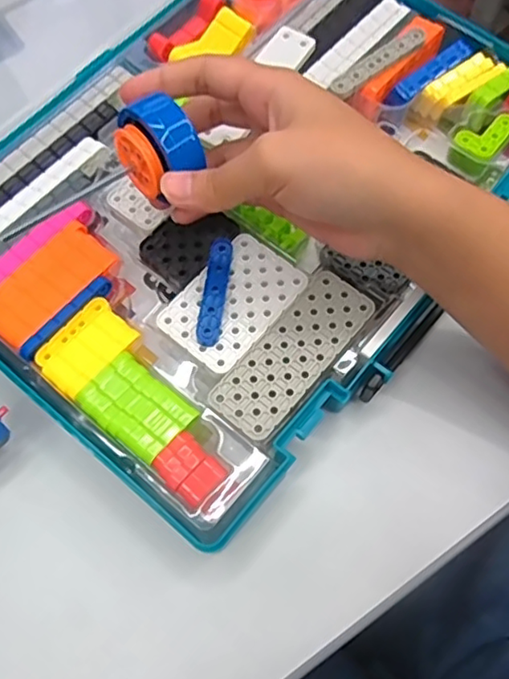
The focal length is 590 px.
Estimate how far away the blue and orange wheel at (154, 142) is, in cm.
28.7
